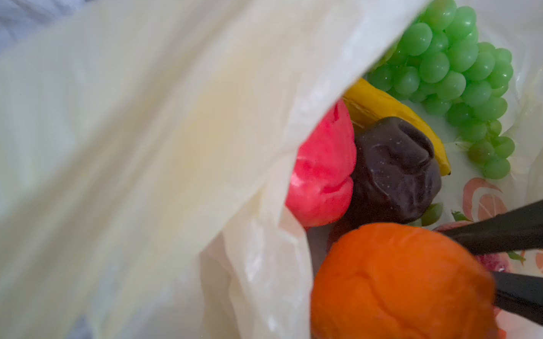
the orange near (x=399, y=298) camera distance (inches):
2.9
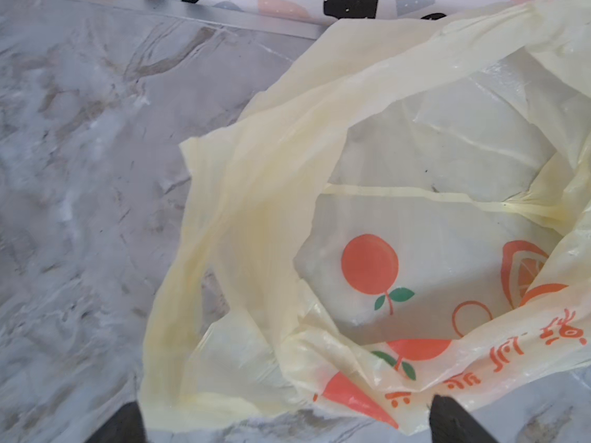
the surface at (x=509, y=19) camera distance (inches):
7.2
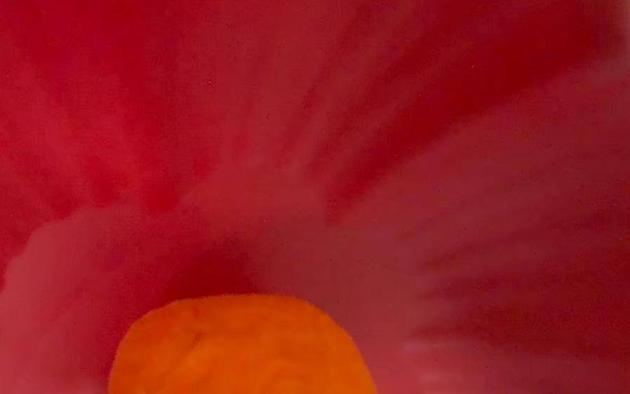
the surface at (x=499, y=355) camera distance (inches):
5.9
